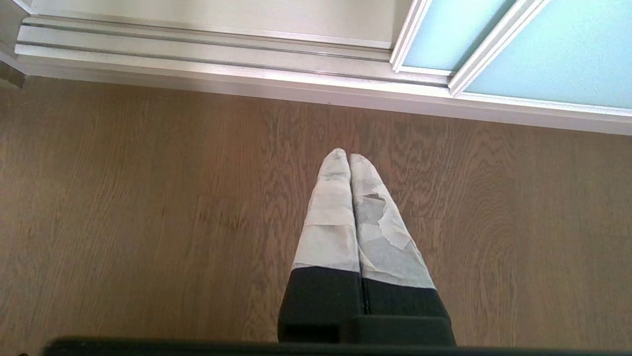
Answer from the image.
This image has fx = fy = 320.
How far does the point at (231, 247) lie from the point of view of this shot in mm? Format: JSON
Answer:
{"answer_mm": 600}
Is it more than 1500 millimetres from the camera to the point at (199, 66)? Format: JSON
Answer:
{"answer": false}
What is the depth value of the brown floor at pixel (148, 208) in mm? Format: JSON
Answer:
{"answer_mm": 611}
distance camera the point at (96, 199)
Report lengths in mm. Format: JSON
Answer:
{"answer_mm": 612}
How much distance separates the camera from the point at (48, 157) in mm? Format: JSON
Answer:
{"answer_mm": 624}
